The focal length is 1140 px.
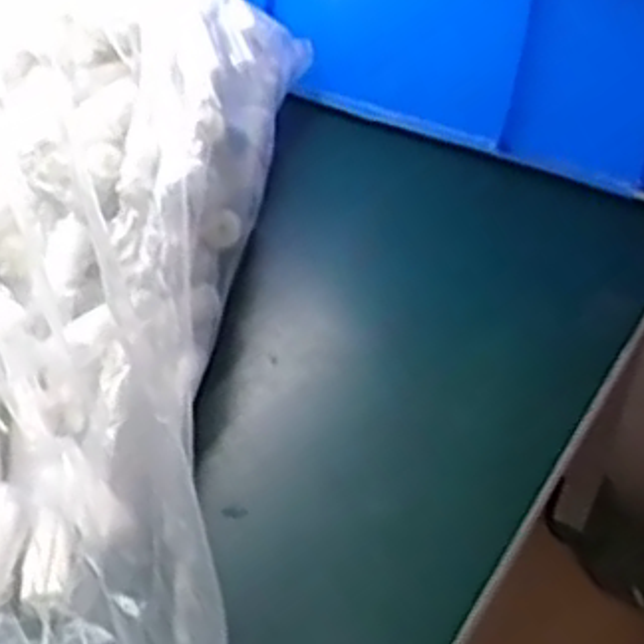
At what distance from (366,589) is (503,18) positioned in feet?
1.380

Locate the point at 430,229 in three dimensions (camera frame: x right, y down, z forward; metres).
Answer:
(0.073, -0.063, 0.784)

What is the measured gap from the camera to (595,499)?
4.984 ft

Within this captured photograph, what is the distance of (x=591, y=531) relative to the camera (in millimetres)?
1545

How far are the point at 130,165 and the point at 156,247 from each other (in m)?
0.045

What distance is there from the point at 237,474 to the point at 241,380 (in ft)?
0.218

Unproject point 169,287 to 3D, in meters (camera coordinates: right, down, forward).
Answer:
(-0.062, -0.014, 0.462)

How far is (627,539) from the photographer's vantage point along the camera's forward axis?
4.970 ft

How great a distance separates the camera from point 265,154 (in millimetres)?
612

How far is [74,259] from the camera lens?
1.564ft

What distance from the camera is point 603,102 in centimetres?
72.9

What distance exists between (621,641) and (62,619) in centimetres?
107.4

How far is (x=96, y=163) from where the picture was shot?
493 mm

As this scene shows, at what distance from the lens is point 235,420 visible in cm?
55.4

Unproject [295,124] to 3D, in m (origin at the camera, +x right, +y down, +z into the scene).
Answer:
(-0.019, -0.142, 0.814)

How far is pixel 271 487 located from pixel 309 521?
0.026 meters

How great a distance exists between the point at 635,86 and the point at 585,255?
108 mm

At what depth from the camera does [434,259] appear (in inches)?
30.95
